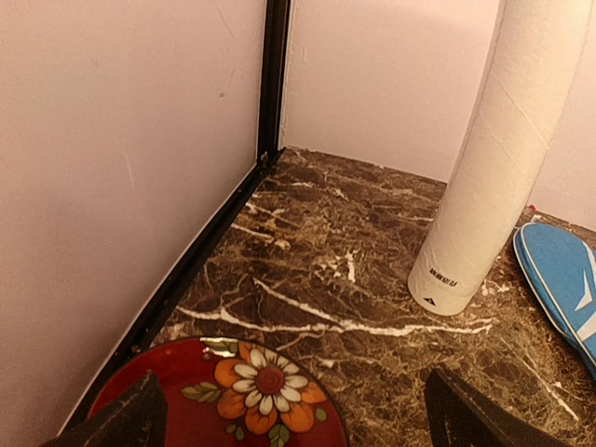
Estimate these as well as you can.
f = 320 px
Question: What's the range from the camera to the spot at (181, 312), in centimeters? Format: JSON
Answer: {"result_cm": 24.2}

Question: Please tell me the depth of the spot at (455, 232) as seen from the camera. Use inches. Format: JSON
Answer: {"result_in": 8.7}

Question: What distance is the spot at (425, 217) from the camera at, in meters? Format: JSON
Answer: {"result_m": 0.386}

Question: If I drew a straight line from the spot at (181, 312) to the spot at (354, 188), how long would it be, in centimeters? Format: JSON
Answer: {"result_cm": 28.0}

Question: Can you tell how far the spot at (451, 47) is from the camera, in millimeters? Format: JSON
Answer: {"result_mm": 387}

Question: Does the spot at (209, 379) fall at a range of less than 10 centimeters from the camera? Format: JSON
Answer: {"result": false}

